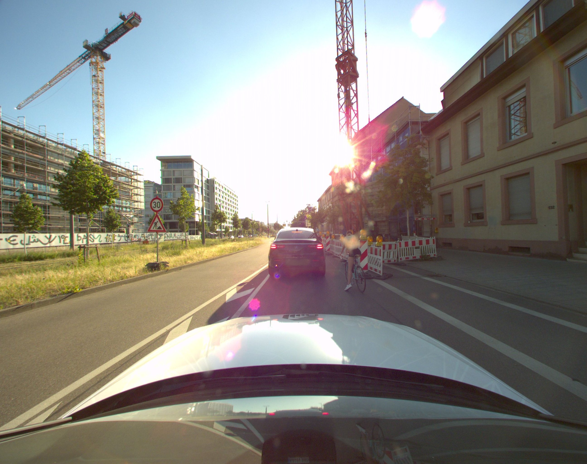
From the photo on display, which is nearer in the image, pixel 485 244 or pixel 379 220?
pixel 485 244

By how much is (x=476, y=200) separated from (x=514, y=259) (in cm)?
439

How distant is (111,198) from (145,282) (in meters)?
7.50

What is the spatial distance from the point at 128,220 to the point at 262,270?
6975 cm

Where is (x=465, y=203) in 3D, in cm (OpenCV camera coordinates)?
(971, -158, 1273)

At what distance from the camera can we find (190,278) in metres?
7.53

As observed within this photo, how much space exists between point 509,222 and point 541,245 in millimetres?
1607

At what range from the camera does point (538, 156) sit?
351 inches

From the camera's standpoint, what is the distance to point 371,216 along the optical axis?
15.3 metres

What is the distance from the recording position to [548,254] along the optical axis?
8.68m

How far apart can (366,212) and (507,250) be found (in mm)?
7643

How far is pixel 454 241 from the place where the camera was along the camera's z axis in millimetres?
13597

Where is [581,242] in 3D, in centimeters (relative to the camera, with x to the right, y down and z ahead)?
(1055, 42, 816)

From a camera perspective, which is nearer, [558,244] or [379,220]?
[558,244]

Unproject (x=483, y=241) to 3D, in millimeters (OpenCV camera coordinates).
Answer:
(9818, 576, 11614)

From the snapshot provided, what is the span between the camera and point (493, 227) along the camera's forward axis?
1103 cm

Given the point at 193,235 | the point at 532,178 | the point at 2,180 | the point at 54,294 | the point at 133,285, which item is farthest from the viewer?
the point at 193,235

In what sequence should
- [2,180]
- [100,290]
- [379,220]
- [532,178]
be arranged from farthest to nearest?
[2,180] → [379,220] → [532,178] → [100,290]

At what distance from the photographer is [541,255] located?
8.89 metres

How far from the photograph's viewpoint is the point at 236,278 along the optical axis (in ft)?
24.5

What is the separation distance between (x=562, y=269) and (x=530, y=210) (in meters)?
3.50

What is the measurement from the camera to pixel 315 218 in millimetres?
43580

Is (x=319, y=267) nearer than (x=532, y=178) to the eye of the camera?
Yes
